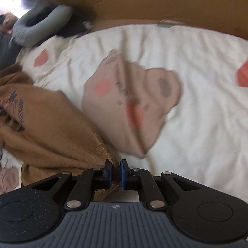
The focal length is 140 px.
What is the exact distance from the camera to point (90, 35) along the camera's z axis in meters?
0.376

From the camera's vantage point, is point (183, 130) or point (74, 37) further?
point (74, 37)

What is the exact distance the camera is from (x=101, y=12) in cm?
43.1

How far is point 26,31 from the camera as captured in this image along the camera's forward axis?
1.221 feet

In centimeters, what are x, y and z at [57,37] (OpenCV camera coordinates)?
(-23.2, -31.0, 39.4)

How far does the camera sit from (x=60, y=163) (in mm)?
168

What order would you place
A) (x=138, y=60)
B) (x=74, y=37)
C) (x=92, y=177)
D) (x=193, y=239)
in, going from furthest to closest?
(x=74, y=37) > (x=138, y=60) > (x=92, y=177) > (x=193, y=239)

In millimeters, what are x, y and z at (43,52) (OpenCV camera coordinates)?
(-281, -254, 394)

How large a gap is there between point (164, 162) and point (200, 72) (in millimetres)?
154

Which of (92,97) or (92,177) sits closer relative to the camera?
(92,177)

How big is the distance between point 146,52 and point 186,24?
0.522ft

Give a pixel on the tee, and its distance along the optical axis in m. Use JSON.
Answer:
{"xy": [55, 133], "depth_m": 0.182}

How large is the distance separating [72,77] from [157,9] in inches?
11.97

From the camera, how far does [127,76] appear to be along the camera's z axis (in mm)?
250

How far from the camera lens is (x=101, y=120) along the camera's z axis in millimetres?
236

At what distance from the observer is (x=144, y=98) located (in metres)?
0.222

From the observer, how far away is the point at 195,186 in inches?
2.69

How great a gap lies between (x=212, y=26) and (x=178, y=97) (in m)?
0.230
